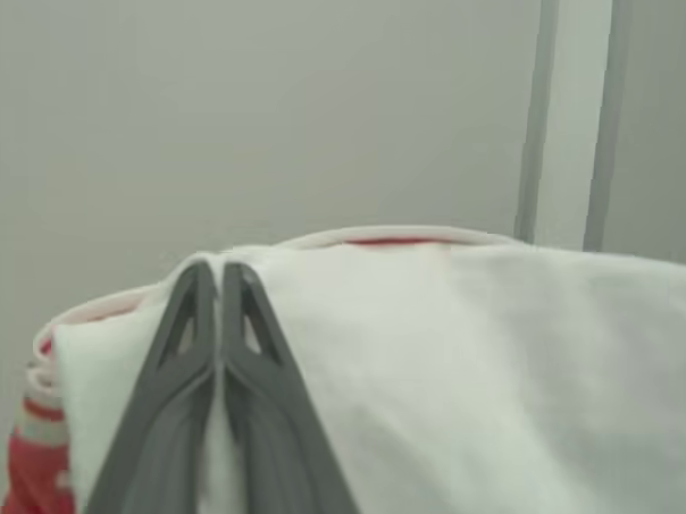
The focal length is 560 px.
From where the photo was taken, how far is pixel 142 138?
49.5 cm

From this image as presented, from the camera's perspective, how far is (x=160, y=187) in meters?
0.52

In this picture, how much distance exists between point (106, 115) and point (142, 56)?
63 millimetres

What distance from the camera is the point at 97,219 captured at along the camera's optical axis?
19.22 inches

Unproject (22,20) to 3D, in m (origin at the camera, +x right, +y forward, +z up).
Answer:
(-0.256, 0.403, 0.192)

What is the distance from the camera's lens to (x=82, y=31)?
1.427 ft

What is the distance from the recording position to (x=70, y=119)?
44.8cm

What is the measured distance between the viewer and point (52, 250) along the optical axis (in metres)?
0.47

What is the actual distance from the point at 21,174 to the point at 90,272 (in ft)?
0.37

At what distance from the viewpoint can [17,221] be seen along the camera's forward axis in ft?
1.45

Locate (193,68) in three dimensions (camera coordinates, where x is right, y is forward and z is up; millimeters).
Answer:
(-142, 515, 182)

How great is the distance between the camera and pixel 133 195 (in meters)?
0.51

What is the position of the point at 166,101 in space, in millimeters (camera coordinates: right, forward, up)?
(-165, 502, 147)

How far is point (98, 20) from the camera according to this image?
1.448 feet
